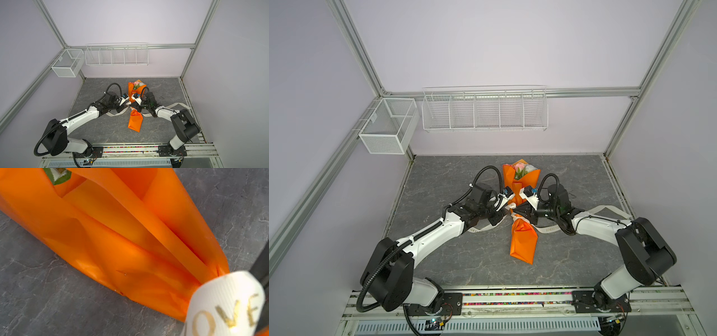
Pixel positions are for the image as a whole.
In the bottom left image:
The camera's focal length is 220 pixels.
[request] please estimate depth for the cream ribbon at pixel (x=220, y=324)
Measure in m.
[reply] Close to 0.065 m.
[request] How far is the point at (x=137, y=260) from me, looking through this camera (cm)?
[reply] Close to 18.3 cm.
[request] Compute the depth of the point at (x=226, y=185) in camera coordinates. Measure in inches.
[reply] Estimated at 11.5 in.
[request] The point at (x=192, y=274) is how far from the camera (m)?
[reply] The camera is 0.167 m from the point at (x=192, y=274).
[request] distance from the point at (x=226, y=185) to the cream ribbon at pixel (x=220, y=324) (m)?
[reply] Just about 0.272 m.
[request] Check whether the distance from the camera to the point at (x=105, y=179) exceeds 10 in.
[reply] no
